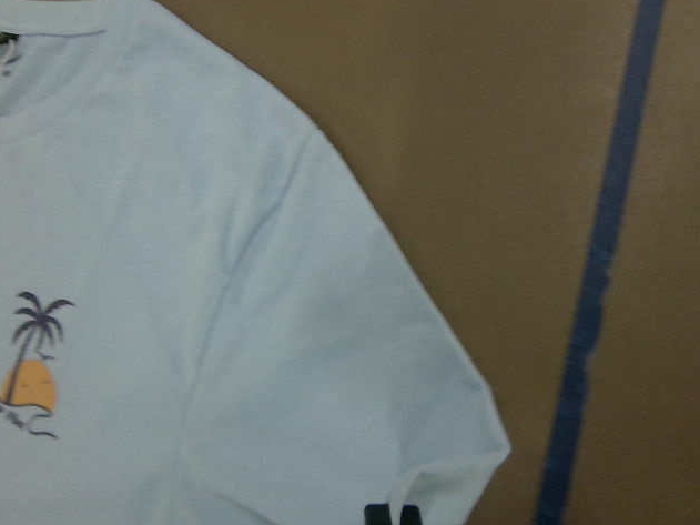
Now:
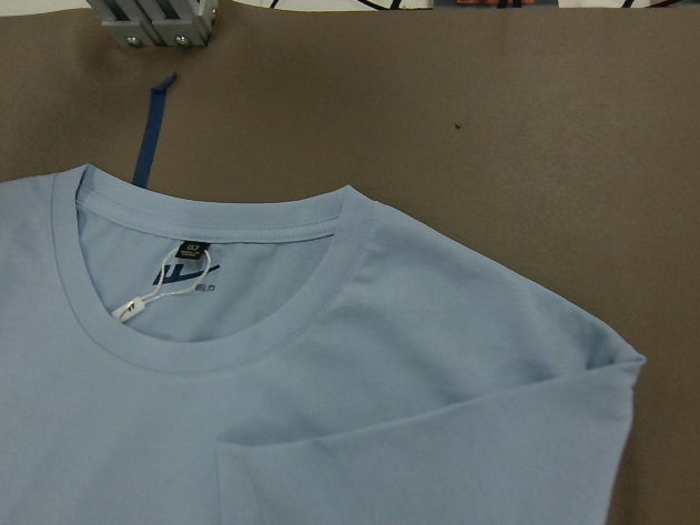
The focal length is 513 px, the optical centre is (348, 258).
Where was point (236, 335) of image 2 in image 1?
[19, 114]
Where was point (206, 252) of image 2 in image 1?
[11, 41]
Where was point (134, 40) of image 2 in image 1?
out of view
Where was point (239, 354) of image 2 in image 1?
[17, 130]
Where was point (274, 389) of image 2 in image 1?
[35, 160]
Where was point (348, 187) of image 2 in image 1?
out of view
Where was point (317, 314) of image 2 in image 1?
[81, 99]
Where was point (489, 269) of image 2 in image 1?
[225, 62]
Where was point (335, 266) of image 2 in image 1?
[104, 58]
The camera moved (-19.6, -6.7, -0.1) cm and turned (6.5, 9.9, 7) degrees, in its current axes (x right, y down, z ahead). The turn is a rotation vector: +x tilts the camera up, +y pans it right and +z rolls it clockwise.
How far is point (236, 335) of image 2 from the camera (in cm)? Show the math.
Same point in image 1: (19, 114)
Lens distortion: small
Corrected for the turn = (19, 114) rotated by (-6.5, -9.9, -7) degrees = (-128, 211)
Parallax in x = -128 - 236 = -364 px
Pixels from centre = -128 - 348 = -476 px
Depth = (focal length * move right - pixels from centre * move ahead) / parallax = (513 * (-19.6) - (-476) * (-0.1)) / (-364) = (-10054.8 - 47.6) / (-364) = -10102.4 / (-364) = 27.8 cm
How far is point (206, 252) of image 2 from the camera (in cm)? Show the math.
Same point in image 1: (11, 41)
Lens distortion: small
Corrected for the turn = (11, 41) rotated by (-6.5, -9.9, -7) degrees = (-141, 133)
Parallax in x = -141 - 206 = -347 px
Pixels from centre = -141 - 348 = -489 px
Depth = (focal length * move right - pixels from centre * move ahead) / parallax = (513 * (-19.6) - (-489) * (-0.1)) / (-347) = (-10054.8 - 48.9) / (-347) = -10103.7 / (-347) = 29.1 cm
